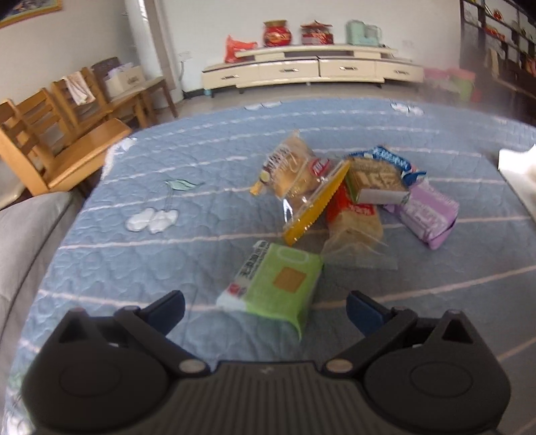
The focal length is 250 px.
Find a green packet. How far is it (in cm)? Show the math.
Pixel: (274, 284)
Endpoints: (240, 269), (312, 298)
Span in the image = √((312 - 240)² + (298 - 269)²) = 78 px
Actual span ≈ 4.8 cm
Depth = focal length × actual span / span in the image = 250 × 4.8 / 78 = 15.4 cm
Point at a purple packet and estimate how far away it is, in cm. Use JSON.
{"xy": [428, 213], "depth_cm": 16.5}
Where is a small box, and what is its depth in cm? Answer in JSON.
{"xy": [131, 77], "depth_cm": 147.6}
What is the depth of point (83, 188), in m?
0.75
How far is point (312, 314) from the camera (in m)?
0.15
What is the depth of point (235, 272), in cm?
17.9
